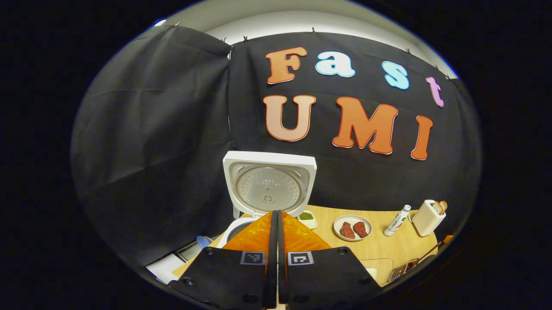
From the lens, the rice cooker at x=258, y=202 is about 41.4 centimeters away.
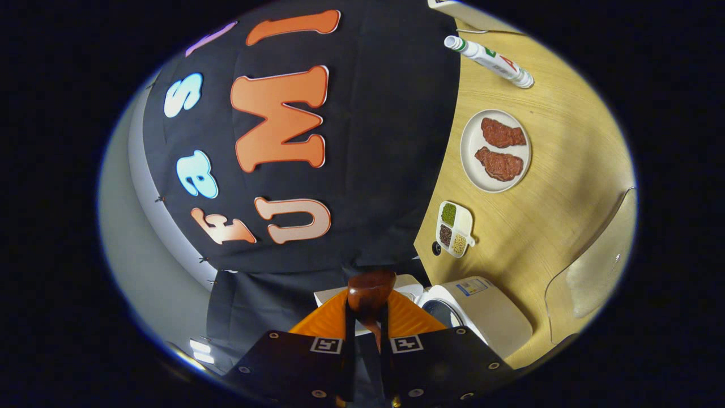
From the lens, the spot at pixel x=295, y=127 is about 45.5 centimeters away.
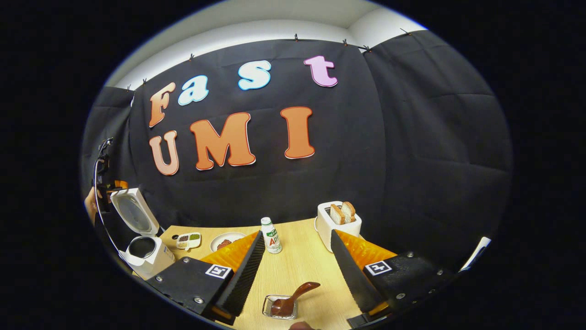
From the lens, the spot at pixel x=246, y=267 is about 7.9 centimeters away.
